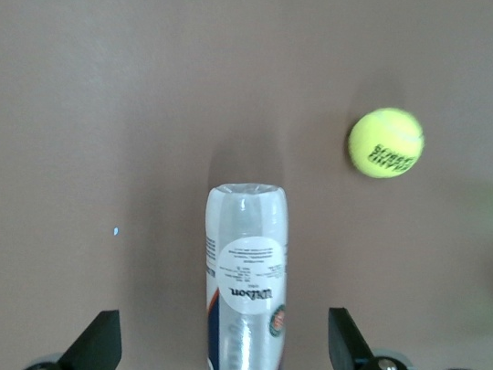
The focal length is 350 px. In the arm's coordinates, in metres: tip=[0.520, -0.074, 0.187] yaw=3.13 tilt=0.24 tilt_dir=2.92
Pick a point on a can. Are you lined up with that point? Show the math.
Can: pixel (246, 214)
Where the gripper would land: (189, 216)
Gap right in the image ~ 0.042 m
Gap up in the image ~ 0.014 m
Image right, in the arm's axes = (cos(yaw), sin(yaw)) = (cos(3.13), sin(3.13)) = (-1.000, 0.012)
Image up, in the arm's axes = (-sin(yaw), cos(yaw)) = (-0.012, -1.000)
Move = gap right * image right + gap up * image up = 0.042 * (-1.000, 0.012) + 0.014 * (-0.012, -1.000) = (-0.042, -0.013) m
New position = tip + move = (0.520, -0.074) + (-0.042, -0.013) = (0.478, -0.087) m
Length of the move = sqrt((-0.042)**2 + (-0.013)**2) = 0.044 m
Lined up (within 0.02 m)? 0.044 >= 0.02, so no
